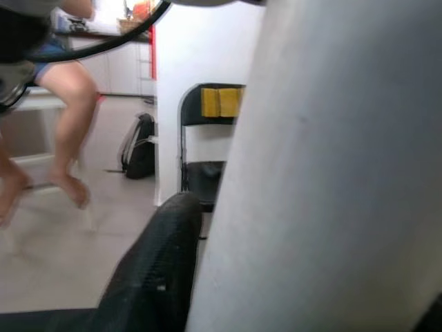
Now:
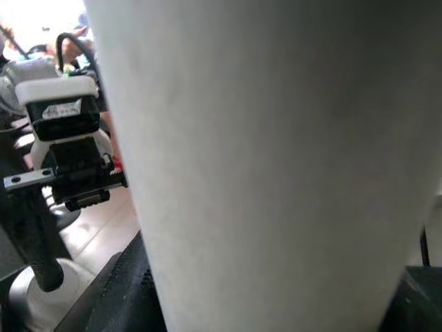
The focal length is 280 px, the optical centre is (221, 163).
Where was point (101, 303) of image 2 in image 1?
on the gripper
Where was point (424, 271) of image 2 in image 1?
on the gripper
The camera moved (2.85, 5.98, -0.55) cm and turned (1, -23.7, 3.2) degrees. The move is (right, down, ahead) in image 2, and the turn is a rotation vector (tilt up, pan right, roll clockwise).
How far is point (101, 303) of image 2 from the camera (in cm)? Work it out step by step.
Match in image 1: it moves with the camera, so can't triangulate
Depth by eye ≈ 6.2 cm
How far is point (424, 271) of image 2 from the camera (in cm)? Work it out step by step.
Match in image 1: it moves with the camera, so can't triangulate
Depth by eye ≈ 6.9 cm
